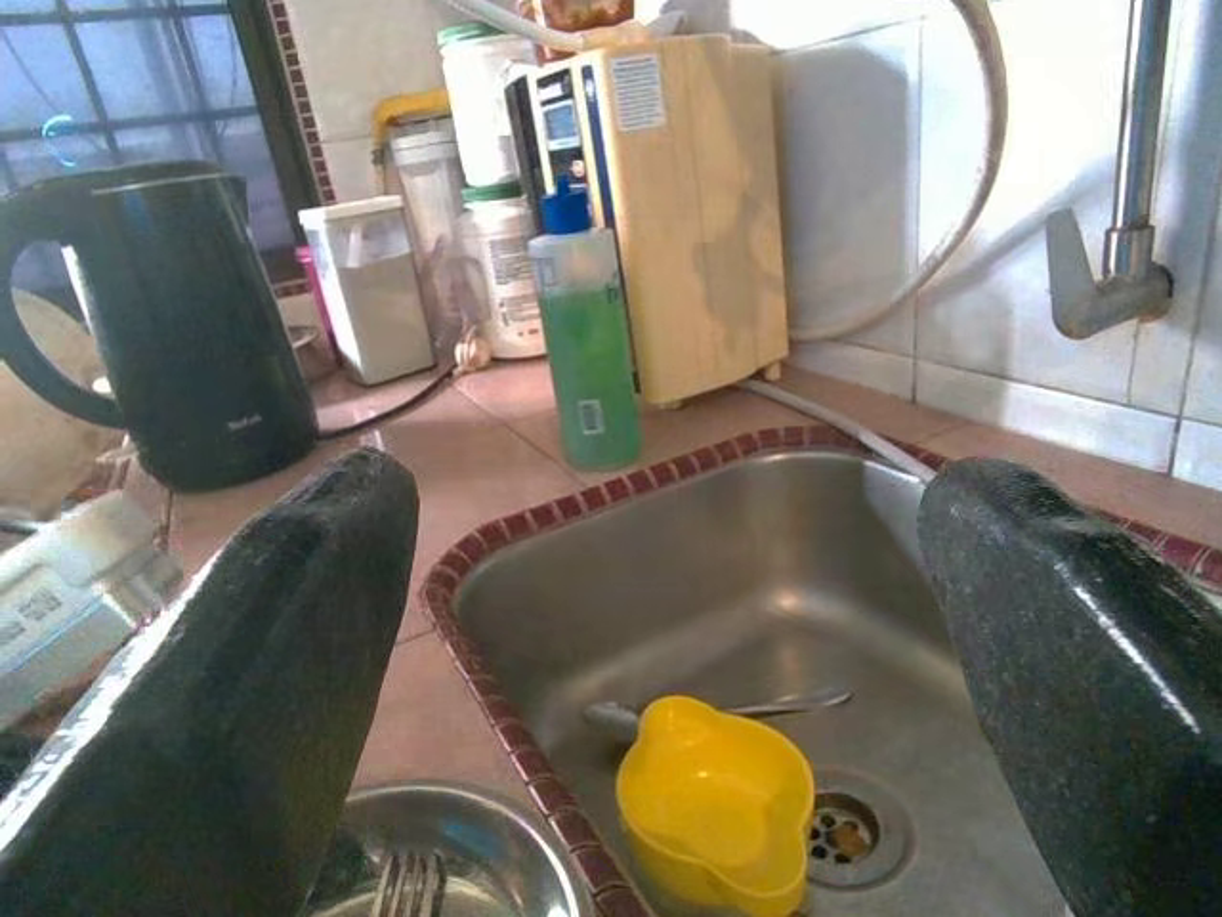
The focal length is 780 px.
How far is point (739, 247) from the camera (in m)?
0.62
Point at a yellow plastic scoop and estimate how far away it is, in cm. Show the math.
Position in the image: (722, 801)
Endpoints: (617, 806), (814, 806)
Size in pixels = 814 - 617 = 197 px
Physical size ≈ 10.6 cm
Distance = focal length × physical size / size in pixels = 780 × 10.6 / 197 = 42.0 cm
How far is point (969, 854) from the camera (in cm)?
42.1
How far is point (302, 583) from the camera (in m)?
0.07
